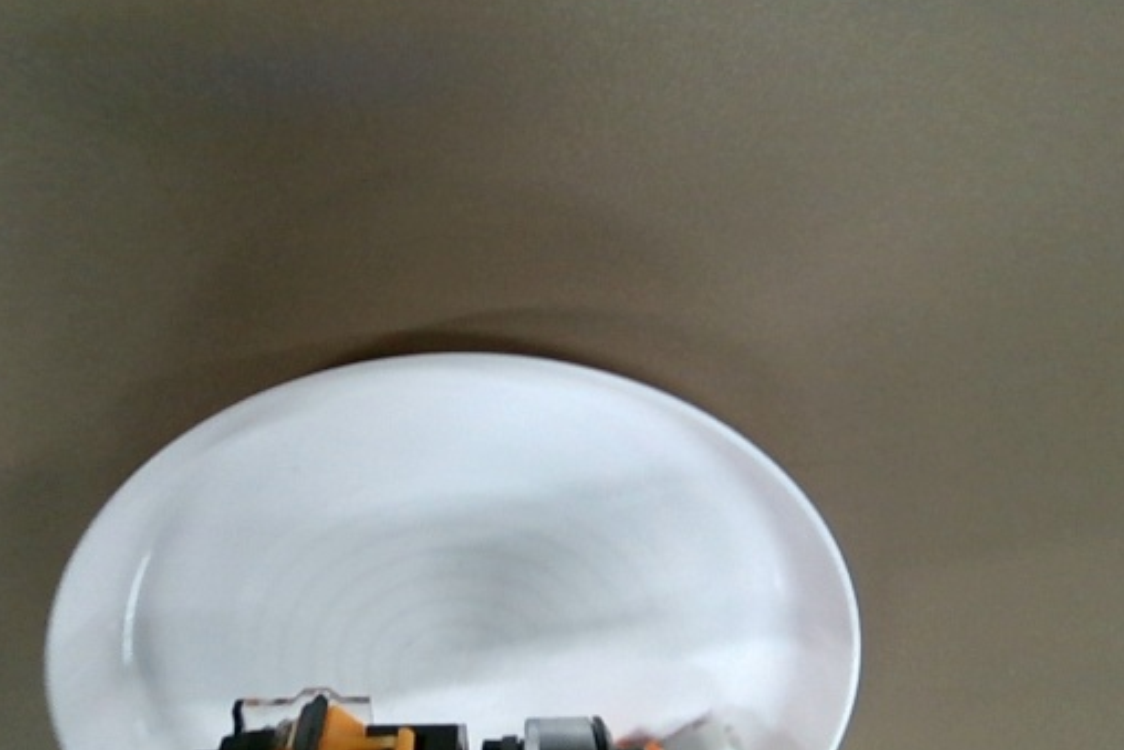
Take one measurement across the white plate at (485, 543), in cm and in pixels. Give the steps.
Actual span ≈ 17.0 cm
Edges: (56, 599), (848, 583)
Span in the image = √((848 - 56)² + (599 - 583)²) = 792 px
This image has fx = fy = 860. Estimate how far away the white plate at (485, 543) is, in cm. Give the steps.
Depth = focal length · actual span / span in the image = 860 · 17.0 / 792 = 18.5 cm
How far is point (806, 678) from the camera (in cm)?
20.8
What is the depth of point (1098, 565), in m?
0.208
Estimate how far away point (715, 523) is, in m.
0.191
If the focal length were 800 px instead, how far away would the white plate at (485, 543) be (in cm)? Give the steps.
Depth = focal length · actual span / span in the image = 800 · 17.0 / 792 = 17.2 cm
